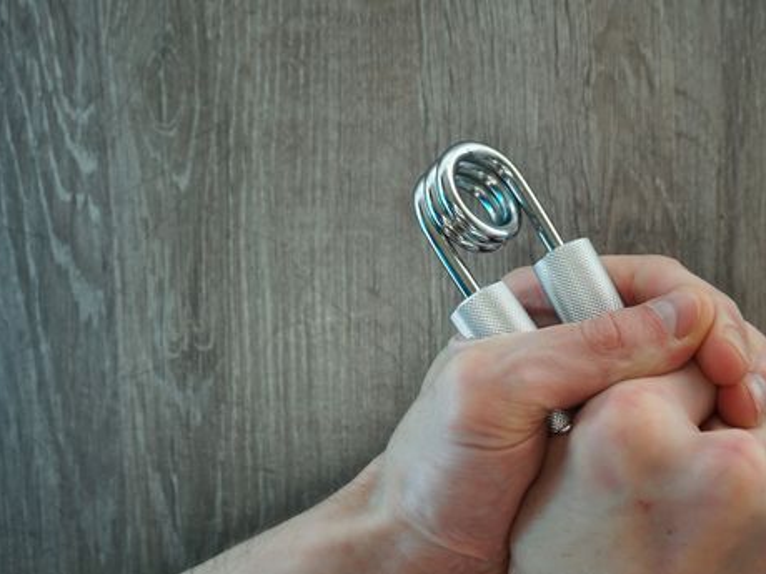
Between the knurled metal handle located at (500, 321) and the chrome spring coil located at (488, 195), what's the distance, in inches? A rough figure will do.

2in

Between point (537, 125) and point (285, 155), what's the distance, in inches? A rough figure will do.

3in

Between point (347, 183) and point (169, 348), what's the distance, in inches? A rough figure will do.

3in

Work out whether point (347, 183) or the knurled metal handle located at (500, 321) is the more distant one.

point (347, 183)

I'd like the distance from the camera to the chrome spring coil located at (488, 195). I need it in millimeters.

406mm

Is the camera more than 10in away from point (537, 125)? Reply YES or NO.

YES

